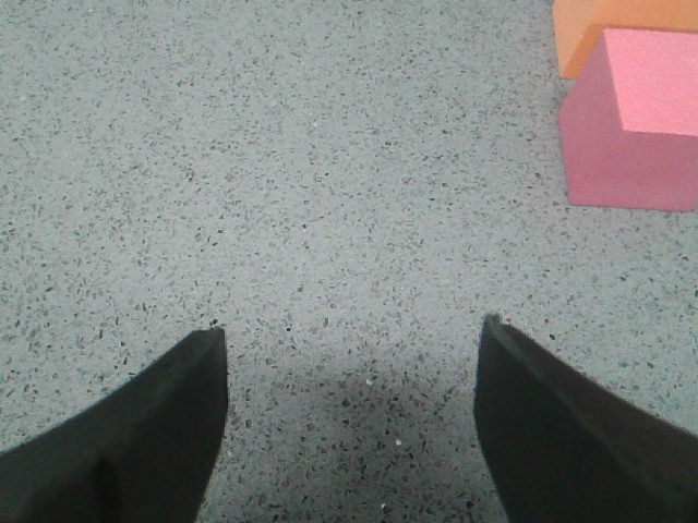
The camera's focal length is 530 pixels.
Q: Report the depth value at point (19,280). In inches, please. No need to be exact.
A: 10 inches
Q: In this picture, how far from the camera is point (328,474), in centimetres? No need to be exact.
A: 21 centimetres
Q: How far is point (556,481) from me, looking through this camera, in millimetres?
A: 83 millimetres
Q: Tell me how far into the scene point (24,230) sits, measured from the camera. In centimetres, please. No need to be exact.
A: 26 centimetres
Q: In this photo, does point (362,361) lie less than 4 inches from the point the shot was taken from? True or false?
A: false
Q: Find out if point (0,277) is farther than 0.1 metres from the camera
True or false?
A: true
